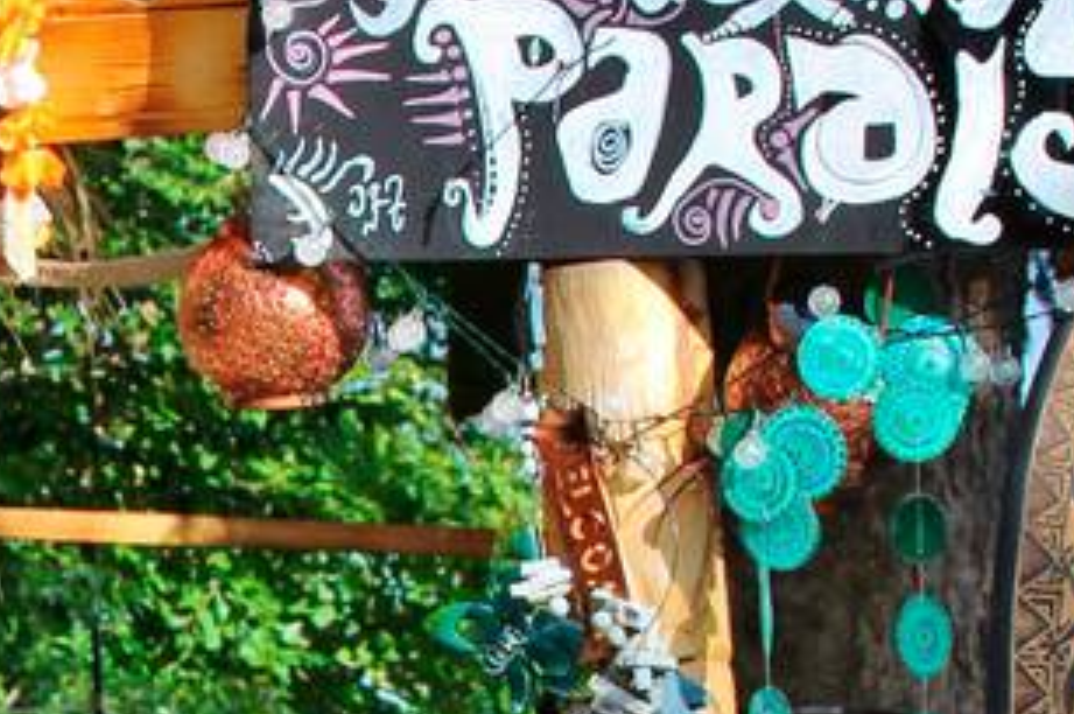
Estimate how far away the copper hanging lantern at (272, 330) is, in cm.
412.9
